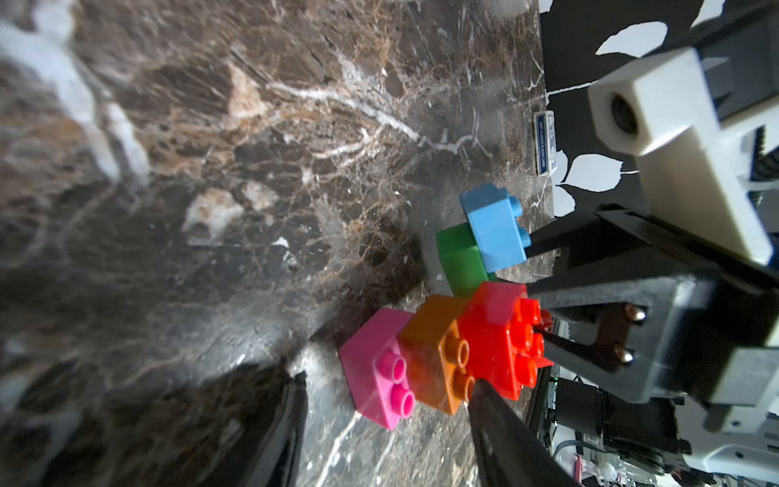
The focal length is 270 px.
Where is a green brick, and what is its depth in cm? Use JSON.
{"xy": [458, 252], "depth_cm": 13.4}
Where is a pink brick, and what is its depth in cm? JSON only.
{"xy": [371, 359], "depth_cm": 10.2}
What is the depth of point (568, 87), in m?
0.548
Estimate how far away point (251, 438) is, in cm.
6.8
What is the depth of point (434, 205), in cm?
17.8
